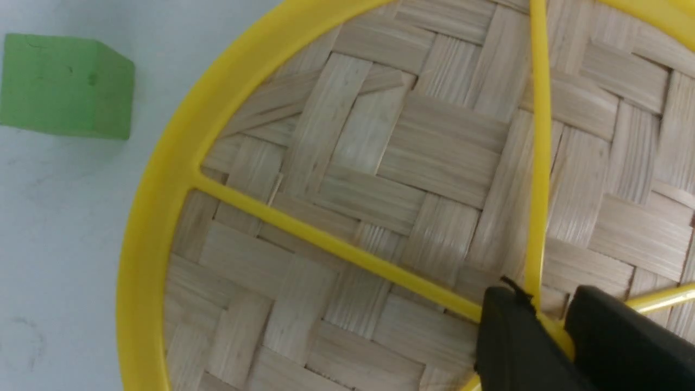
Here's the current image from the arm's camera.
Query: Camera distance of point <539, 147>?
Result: ~5 inches
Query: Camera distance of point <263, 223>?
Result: ~5 inches
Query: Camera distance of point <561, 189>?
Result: ~5 inches
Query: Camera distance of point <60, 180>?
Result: ~9 inches
